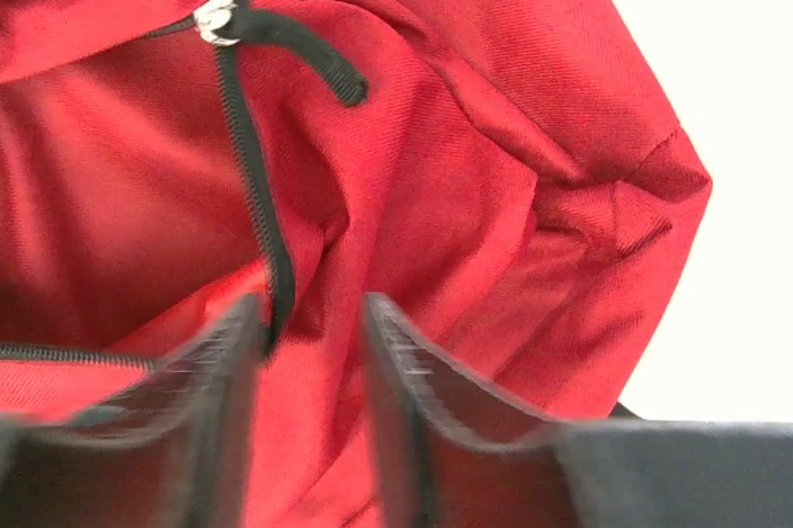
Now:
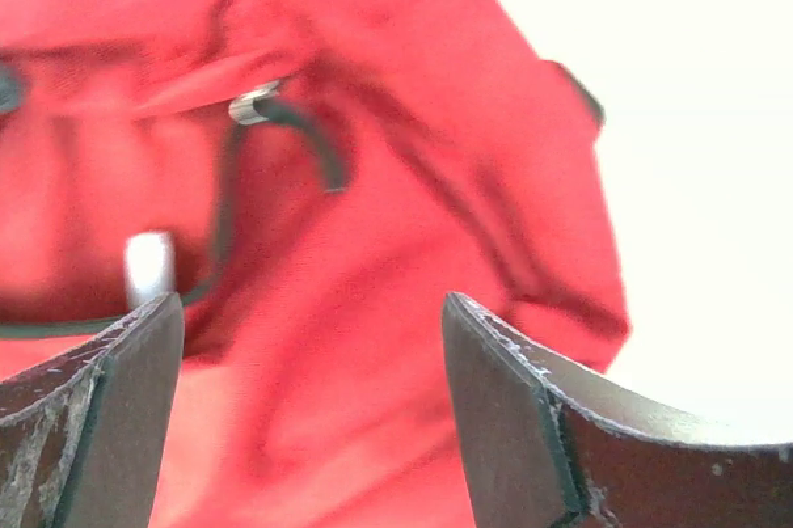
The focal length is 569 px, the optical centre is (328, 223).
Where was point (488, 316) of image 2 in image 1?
on the gripper
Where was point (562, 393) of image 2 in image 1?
on the gripper
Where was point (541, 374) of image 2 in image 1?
on the gripper
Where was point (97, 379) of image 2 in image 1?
on the gripper
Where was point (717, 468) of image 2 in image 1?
on the gripper
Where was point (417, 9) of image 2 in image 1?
out of view
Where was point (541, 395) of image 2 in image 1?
on the gripper
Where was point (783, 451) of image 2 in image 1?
on the gripper
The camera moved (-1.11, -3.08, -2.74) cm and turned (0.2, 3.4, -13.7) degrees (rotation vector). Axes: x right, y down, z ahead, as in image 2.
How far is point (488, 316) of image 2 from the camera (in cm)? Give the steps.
In image 1: it moves with the camera, so can't triangulate
Depth by eye ≈ 12.1 cm
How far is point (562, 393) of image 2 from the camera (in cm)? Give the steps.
In image 1: it moves with the camera, so can't triangulate
Depth by eye ≈ 8.1 cm
